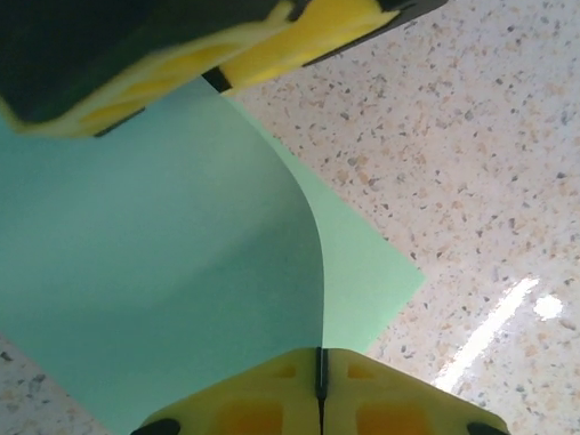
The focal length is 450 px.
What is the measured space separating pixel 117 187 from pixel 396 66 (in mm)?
102

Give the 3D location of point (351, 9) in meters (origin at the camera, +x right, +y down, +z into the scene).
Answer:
(0.011, -0.039, 0.081)

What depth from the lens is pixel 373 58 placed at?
15.2 cm

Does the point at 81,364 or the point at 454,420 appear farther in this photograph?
the point at 81,364

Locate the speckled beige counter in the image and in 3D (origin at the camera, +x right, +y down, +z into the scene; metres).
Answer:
(545, 109), at (0.093, -0.039, 0.155)

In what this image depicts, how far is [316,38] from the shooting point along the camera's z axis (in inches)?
3.42

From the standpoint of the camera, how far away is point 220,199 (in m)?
0.144

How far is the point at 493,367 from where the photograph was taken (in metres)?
0.146

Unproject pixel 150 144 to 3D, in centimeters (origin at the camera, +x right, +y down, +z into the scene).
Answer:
(-4.5, -2.3, 14.5)

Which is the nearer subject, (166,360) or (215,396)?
(215,396)

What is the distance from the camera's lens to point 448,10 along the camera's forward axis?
0.512 ft

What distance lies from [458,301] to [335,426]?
10.0 centimetres

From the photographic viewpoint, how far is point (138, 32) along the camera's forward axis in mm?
41

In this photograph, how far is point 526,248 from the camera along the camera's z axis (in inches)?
5.91

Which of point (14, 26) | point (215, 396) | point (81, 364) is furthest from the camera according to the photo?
point (81, 364)

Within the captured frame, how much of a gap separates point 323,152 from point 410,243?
4.2 centimetres

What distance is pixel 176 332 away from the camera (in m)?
0.139

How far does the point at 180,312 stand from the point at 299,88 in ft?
0.270
